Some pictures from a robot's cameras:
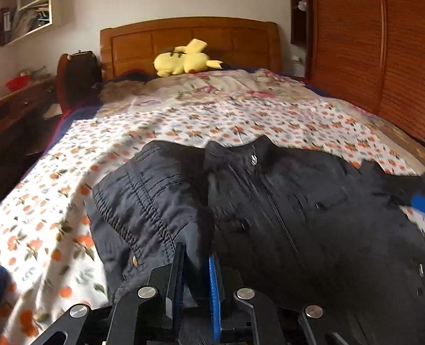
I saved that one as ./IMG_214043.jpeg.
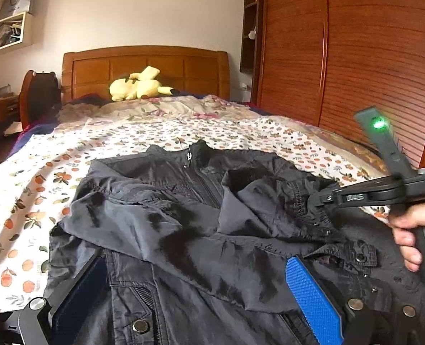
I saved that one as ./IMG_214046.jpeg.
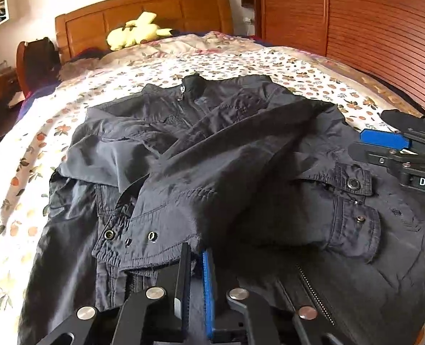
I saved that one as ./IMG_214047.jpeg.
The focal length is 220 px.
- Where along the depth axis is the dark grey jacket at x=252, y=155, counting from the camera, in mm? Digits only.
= 238
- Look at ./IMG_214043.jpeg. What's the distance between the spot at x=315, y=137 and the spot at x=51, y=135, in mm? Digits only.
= 1192
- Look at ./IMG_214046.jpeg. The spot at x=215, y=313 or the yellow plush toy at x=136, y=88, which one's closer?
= spot at x=215, y=313
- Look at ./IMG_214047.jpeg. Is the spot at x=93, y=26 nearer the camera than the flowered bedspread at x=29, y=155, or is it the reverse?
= flowered bedspread at x=29, y=155
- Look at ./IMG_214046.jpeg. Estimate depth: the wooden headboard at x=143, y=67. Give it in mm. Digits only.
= 1661
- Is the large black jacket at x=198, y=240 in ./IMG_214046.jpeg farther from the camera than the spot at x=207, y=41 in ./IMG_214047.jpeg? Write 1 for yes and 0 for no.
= 0
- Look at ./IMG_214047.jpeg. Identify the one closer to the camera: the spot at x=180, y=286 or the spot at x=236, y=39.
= spot at x=180, y=286
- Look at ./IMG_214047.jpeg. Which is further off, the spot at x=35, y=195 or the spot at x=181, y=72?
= spot at x=181, y=72
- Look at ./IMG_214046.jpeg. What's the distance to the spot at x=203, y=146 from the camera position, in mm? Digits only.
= 573
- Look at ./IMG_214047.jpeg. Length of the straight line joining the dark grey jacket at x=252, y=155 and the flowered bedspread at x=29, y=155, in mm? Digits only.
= 442
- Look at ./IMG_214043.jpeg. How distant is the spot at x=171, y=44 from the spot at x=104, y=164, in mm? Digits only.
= 1441
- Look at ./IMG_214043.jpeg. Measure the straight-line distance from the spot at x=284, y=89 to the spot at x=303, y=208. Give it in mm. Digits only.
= 1130
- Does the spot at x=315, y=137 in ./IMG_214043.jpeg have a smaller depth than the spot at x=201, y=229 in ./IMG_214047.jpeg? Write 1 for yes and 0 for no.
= 0
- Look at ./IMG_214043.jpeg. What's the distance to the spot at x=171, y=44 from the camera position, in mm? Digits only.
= 1520
